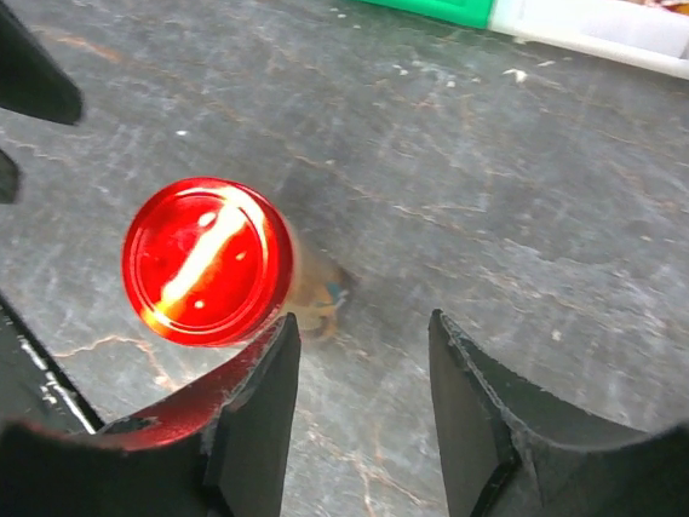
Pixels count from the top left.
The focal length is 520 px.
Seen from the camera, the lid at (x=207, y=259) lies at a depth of 192 millimetres.
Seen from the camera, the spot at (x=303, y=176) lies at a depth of 332 millimetres.
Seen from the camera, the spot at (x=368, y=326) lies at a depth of 304 millimetres.
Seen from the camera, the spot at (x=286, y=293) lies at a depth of 194 millimetres.
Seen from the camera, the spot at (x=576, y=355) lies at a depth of 279 millimetres.
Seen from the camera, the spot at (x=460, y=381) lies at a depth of 98 millimetres.
